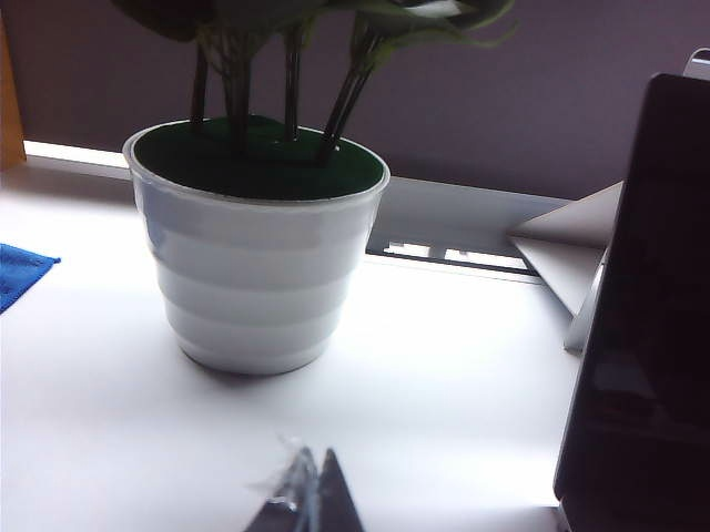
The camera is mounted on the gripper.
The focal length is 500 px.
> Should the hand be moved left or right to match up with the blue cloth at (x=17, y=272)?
left
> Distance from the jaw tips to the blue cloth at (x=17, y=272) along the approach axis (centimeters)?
28
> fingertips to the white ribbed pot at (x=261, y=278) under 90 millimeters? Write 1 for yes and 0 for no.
0
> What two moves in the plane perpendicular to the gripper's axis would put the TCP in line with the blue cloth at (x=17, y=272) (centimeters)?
26 left and 12 down
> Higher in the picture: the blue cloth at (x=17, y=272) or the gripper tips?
the blue cloth at (x=17, y=272)
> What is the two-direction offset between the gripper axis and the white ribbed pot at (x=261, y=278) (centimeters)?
5 left and 6 down
